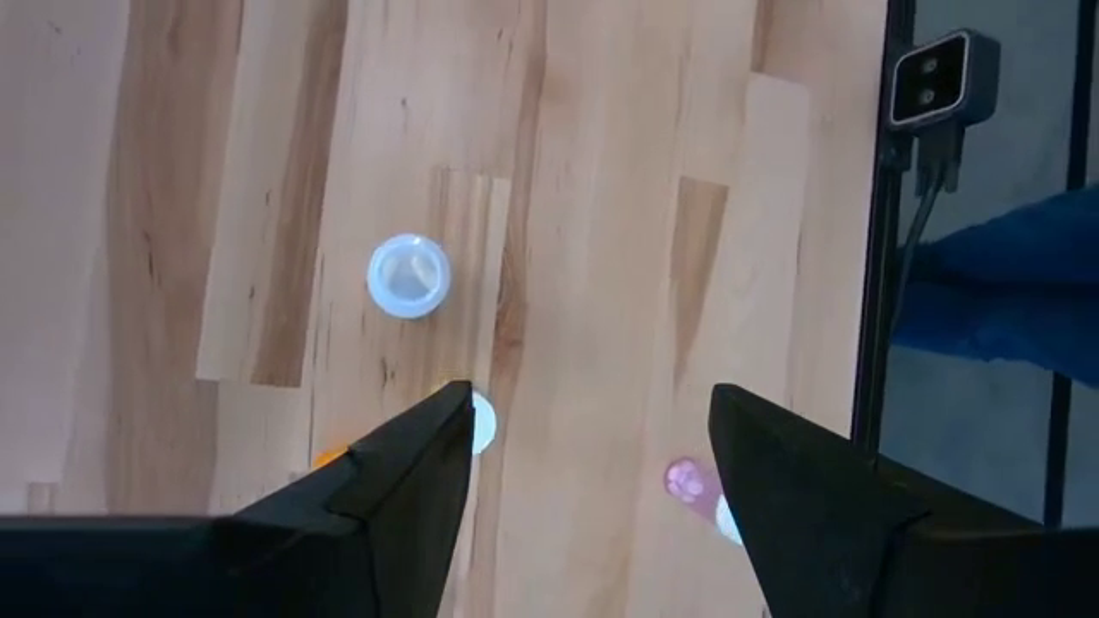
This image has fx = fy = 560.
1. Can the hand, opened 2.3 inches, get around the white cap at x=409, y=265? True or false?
true
